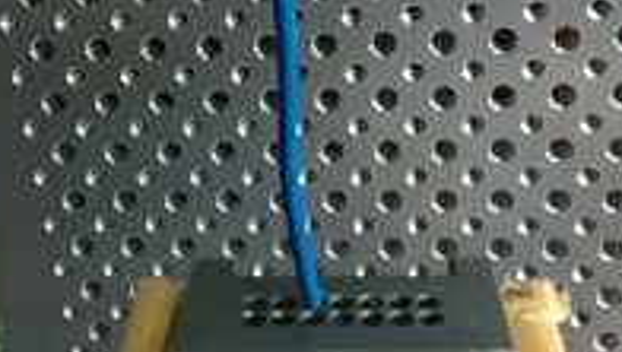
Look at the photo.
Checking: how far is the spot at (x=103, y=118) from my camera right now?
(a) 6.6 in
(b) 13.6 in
(b)
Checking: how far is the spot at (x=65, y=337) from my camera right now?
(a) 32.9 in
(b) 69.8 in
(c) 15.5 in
(c)
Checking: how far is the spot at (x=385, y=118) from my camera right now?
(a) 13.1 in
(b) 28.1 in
(a)
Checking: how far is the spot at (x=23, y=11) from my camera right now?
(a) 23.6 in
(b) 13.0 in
(b)
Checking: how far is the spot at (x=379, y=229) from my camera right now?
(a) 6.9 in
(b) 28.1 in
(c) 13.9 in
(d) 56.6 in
(c)
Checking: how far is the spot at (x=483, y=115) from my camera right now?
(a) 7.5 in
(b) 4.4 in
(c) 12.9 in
(c)
